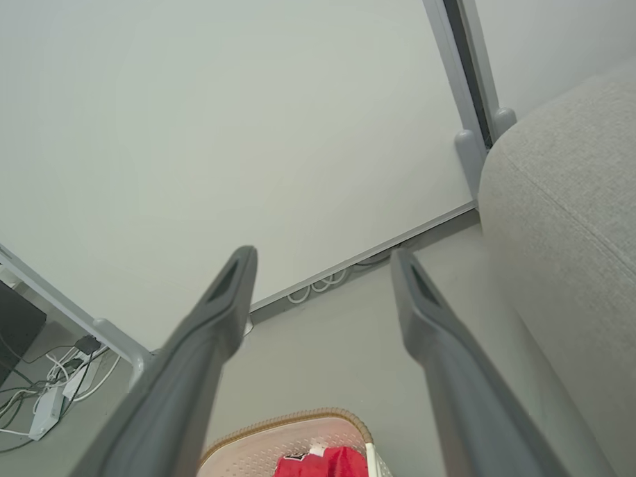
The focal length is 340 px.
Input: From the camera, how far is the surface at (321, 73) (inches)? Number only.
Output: 23
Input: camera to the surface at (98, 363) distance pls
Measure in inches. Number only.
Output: 47
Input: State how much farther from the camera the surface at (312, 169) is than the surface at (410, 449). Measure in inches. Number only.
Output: 7
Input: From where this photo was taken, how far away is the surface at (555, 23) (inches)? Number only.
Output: 22
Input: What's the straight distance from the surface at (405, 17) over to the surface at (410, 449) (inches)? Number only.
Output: 27
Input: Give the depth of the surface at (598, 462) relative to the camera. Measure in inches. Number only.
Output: 15
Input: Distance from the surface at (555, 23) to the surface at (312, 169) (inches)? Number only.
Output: 19
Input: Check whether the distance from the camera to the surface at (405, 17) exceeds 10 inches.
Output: Yes.
